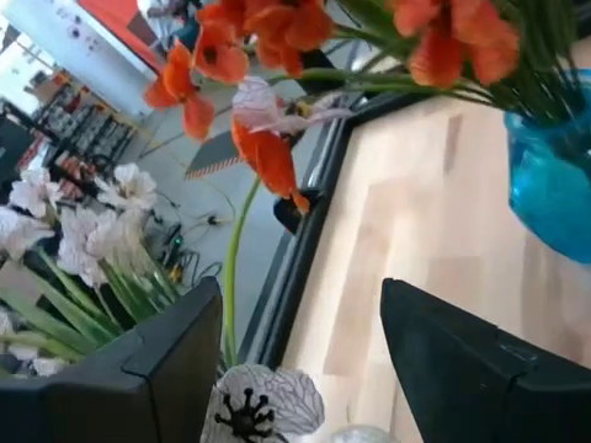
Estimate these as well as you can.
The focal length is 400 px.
Prompt: Is the gap between the camera and point (x=418, y=209) smaller than 90 centimetres?
Response: yes

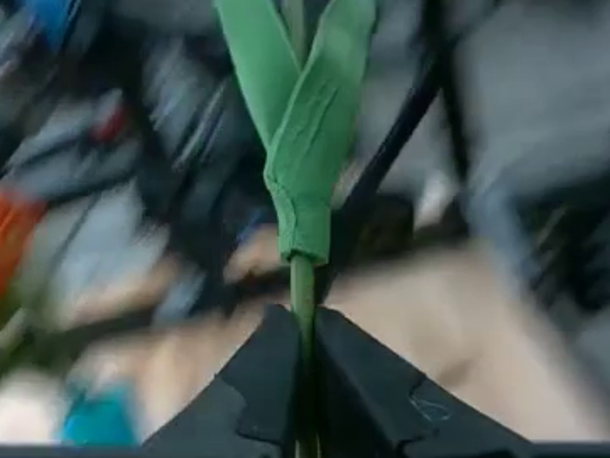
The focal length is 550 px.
Prompt: Is the gap between the camera and point (x=468, y=109) smaller than 82 centimetres?
Response: yes

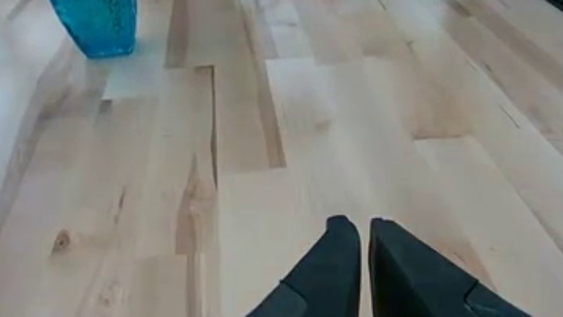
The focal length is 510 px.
Prompt: Is the gap between the camera and point (x=412, y=38) smaller than 100 centimetres?
Response: yes

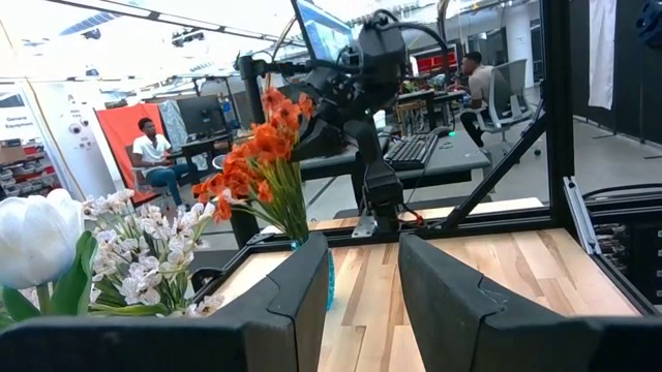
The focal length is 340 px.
Prompt: Is the gap between the camera and point (x=216, y=137) smaller than 700 centimetres?
Response: yes

